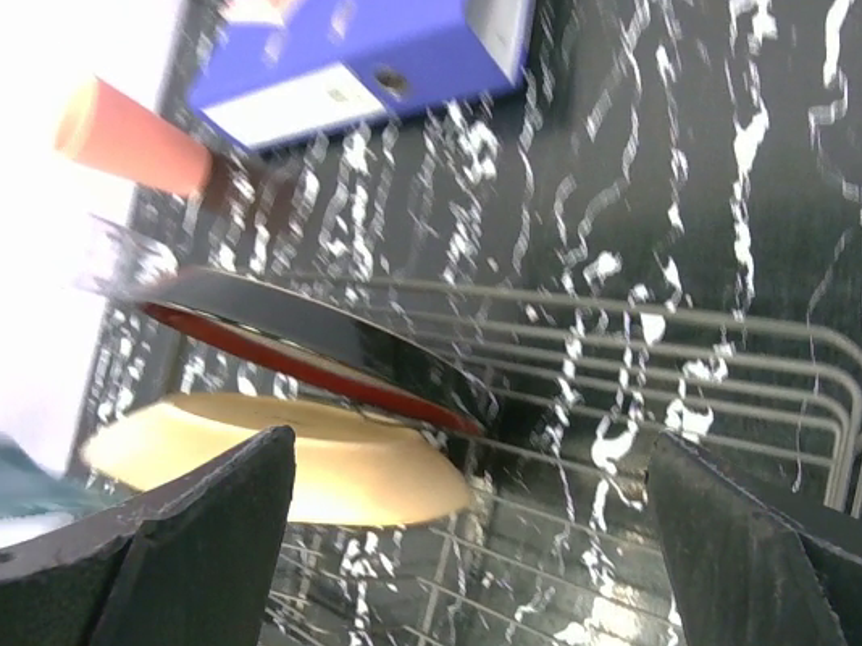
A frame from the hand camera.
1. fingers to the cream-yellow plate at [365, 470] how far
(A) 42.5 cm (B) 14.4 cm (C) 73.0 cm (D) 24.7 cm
B
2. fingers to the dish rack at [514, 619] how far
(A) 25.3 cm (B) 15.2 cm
A
